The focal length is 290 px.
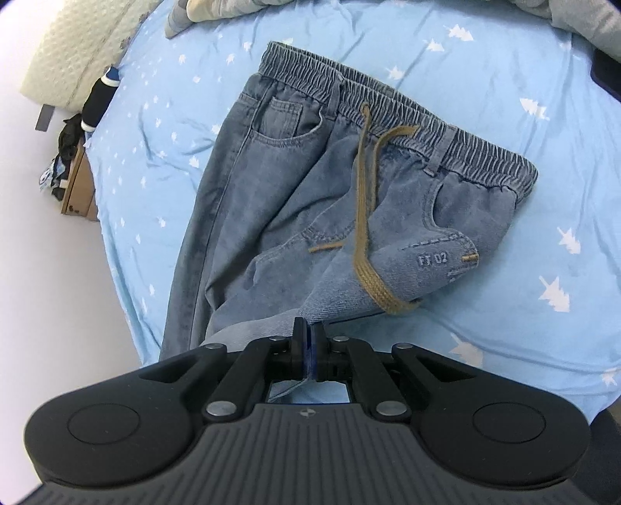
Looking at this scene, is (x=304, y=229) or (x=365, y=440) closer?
(x=365, y=440)

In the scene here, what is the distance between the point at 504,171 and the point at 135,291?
73.0 cm

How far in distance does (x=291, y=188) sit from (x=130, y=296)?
1.758ft

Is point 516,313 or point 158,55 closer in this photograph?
point 516,313

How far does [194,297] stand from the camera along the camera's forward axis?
0.438 metres

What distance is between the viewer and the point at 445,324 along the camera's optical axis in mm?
252

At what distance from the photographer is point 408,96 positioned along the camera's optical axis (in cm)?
30.5

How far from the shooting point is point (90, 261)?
1.110 meters

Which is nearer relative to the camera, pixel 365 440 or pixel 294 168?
pixel 365 440

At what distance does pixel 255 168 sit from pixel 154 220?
34.4 cm

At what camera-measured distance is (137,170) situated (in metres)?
0.643

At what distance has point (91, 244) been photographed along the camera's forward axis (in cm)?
117.7

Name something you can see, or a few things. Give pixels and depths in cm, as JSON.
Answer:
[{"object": "bed sheet", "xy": [533, 242], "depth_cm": 21.5}]

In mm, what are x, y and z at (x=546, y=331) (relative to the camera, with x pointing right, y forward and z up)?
(230, 204, -73)

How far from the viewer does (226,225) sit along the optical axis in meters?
0.393

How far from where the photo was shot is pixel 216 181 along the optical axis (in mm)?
386

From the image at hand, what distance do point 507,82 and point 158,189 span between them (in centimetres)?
67.2

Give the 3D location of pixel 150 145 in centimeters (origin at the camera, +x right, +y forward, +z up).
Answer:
(-41.5, 61.8, 29.0)
